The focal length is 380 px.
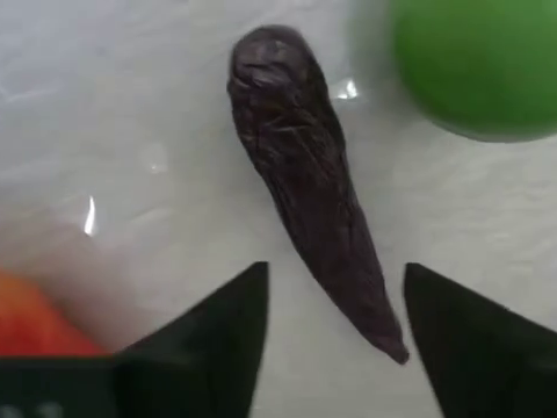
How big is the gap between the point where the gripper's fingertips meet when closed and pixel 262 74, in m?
0.065

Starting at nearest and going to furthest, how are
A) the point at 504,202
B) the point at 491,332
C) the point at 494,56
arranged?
1. the point at 491,332
2. the point at 494,56
3. the point at 504,202

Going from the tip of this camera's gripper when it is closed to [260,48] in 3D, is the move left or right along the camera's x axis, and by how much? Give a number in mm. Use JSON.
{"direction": "left", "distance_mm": 23}

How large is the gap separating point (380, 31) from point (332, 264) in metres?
0.093

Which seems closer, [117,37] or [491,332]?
[491,332]

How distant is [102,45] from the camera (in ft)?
0.467

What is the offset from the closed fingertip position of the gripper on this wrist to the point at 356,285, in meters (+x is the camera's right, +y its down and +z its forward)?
(0.014, 0.010, 0.040)

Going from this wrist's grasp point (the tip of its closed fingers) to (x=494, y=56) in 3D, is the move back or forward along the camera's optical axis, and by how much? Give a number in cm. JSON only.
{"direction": "back", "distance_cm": 2.4}

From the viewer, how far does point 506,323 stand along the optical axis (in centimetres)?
6.6

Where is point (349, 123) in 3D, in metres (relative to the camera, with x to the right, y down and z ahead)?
(0.030, -0.036, 0.157)

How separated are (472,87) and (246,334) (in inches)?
3.18

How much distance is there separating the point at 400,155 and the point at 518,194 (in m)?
0.064

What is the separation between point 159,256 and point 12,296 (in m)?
0.054

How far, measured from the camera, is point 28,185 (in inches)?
6.20

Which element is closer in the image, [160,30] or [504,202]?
[160,30]

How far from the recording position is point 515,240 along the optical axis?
0.595 ft

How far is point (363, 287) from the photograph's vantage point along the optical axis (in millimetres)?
149

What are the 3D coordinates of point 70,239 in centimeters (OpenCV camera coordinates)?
(-8.9, 1.3, 16.6)

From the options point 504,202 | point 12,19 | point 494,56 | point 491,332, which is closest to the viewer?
point 491,332

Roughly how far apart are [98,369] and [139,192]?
0.134 m

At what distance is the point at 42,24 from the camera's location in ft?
0.456

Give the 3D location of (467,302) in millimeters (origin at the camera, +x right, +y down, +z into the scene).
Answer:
(40, 20, 76)

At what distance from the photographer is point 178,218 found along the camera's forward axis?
0.166 m

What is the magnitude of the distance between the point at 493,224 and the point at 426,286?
0.379 ft

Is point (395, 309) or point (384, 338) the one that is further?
point (395, 309)

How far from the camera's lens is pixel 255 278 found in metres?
0.092

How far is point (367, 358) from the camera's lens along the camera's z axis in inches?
7.85
